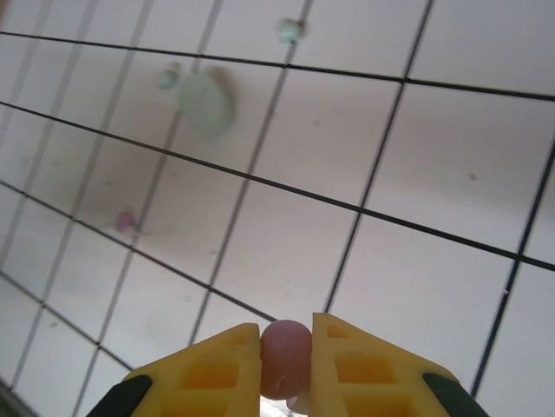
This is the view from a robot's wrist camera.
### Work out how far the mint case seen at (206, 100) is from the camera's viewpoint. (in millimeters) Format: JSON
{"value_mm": 290}

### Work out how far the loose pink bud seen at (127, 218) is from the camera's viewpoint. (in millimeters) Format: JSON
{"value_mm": 342}

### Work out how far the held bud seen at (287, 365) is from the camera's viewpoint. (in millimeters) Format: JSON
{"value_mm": 81}

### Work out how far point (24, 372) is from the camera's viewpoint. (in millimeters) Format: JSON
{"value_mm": 371}

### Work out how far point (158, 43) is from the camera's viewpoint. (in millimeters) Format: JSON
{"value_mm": 363}

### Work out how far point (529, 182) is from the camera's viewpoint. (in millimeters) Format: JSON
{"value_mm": 207}

